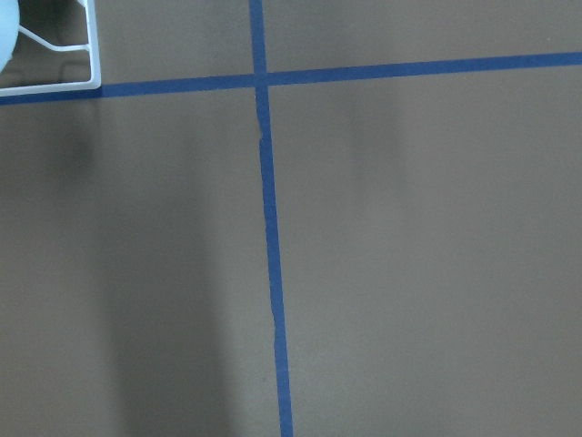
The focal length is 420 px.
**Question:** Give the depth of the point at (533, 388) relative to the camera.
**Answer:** Approximately 34.1 cm.

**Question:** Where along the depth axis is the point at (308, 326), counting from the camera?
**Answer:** Approximately 33.3 cm.

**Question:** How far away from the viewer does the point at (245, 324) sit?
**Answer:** Approximately 33.2 cm.

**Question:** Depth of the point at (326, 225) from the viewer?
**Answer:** Approximately 32.9 cm.

